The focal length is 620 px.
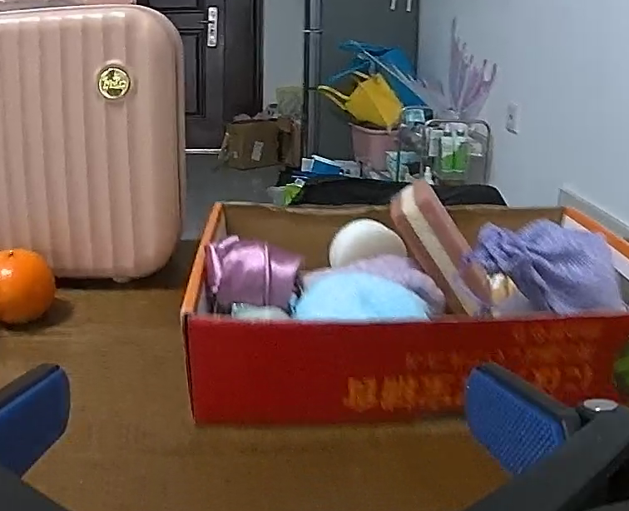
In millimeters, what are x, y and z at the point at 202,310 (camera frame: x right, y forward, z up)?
(-65, 359, -33)

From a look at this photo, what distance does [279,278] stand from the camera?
0.39 m

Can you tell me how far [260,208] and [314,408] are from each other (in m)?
0.23

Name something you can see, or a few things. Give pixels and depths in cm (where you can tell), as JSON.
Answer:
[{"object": "fluffy blue ball", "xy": [361, 303]}, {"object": "brown table", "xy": [124, 459], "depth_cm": 31.1}]

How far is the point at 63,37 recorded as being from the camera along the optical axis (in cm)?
43.4

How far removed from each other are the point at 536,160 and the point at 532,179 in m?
0.06

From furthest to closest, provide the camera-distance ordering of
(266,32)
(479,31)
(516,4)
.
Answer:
(266,32) > (479,31) > (516,4)

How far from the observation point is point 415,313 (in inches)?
14.70

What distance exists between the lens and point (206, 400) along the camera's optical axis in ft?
1.11

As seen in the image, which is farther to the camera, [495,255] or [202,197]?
[202,197]

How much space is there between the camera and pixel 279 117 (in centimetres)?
434.5

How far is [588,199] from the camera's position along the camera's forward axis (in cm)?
145.2

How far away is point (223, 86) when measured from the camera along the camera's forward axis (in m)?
4.64

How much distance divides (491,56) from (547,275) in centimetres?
188.9

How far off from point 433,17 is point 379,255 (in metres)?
2.51

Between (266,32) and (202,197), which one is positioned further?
(266,32)

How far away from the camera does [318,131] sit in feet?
10.14

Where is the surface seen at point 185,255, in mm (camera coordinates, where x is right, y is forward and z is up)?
(-125, 600, -1)
